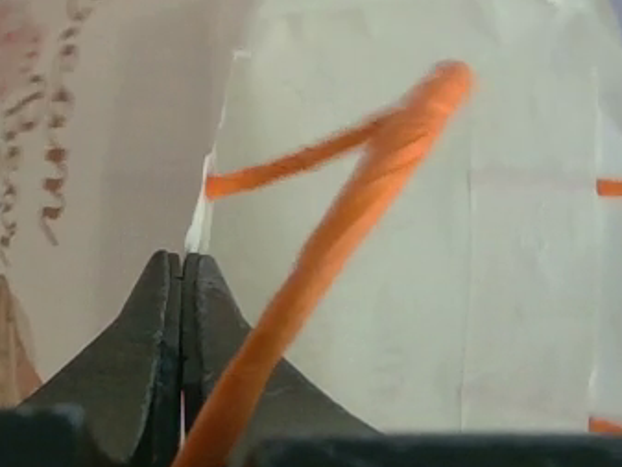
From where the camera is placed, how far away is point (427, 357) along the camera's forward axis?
0.841 ft

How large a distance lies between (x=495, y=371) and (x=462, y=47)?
0.339 ft

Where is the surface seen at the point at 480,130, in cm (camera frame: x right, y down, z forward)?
(5.1, -3.2, 25.4)

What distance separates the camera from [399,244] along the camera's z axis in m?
0.247

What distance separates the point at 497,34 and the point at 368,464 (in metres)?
0.227

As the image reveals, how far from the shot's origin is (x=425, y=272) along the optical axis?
0.832 feet

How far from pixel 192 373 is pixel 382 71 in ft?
0.504

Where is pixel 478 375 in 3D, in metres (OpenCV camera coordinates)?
(0.051, 0.044, 0.266)

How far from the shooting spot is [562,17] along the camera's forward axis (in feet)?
0.822

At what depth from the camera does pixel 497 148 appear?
25.8 cm

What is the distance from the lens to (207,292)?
4.71 inches

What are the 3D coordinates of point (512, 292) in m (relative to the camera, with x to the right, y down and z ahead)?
(0.063, 0.018, 0.270)

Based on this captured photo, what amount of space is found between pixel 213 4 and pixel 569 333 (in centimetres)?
17.7

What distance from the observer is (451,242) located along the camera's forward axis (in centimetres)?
25.8

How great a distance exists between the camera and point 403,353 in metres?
0.251

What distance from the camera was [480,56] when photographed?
245mm

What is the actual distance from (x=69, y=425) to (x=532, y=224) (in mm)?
249
